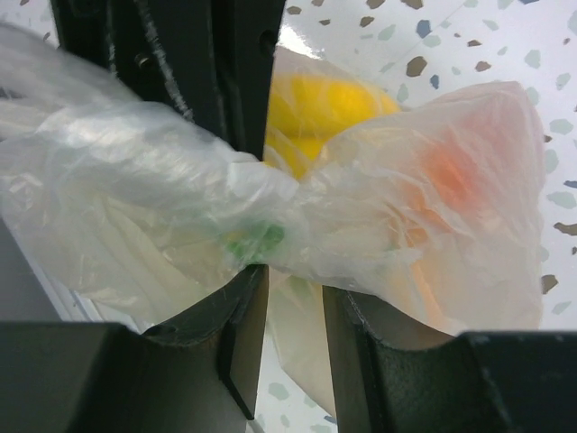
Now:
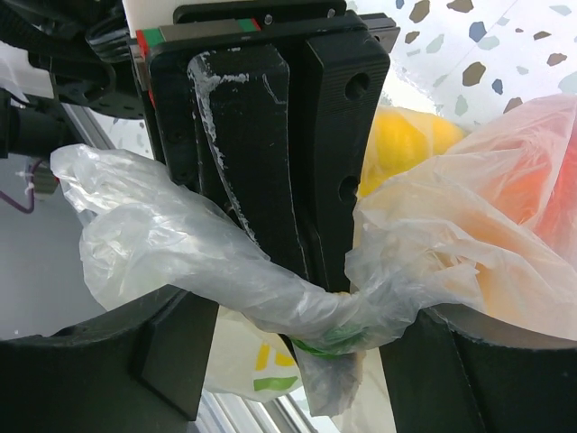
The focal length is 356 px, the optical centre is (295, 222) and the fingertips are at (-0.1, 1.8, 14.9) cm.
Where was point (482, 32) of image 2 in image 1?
[428, 30]
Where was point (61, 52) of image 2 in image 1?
out of view
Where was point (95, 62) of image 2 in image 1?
out of view
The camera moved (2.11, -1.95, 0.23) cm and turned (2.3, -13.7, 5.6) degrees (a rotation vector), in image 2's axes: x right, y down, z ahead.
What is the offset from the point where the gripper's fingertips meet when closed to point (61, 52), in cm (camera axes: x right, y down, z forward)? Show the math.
Match in image 1: out of view, so can't triangulate
Estimated depth ≈ 17.1 cm
Right of the camera ≈ -11.4 cm
Down from the camera ≈ -8.3 cm
From the fingertips = (right, down, depth) - fingertips = (-11.4, -8.3, 17.1) - (-0.1, 1.8, 14.9) = (-11.3, -10.1, 2.2) cm
Between the fingers? no
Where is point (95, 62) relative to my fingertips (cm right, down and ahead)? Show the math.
Match in image 1: out of view, so can't triangulate
Estimated depth ≈ 18.0 cm
Right of the camera ≈ -10.3 cm
Down from the camera ≈ -8.2 cm
From the fingertips = (right, down, depth) - fingertips = (-10.3, -8.2, 18.0) - (-0.1, 1.8, 14.9) = (-10.2, -10.0, 3.1) cm
Between the fingers? no
